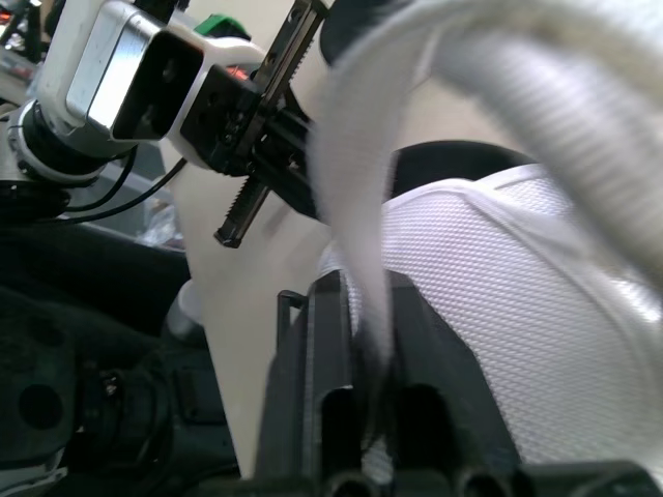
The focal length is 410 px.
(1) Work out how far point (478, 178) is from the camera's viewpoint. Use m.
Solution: 0.125 m, roughly.
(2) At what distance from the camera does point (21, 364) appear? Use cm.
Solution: The depth is 26.3 cm.
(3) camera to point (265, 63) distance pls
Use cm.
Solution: It's roughly 17.2 cm from the lens.
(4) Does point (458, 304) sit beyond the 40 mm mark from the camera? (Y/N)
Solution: Y
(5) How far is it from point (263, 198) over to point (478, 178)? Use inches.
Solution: I'd say 4.5 in.
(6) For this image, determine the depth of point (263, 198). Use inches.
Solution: Looks like 8.1 in.
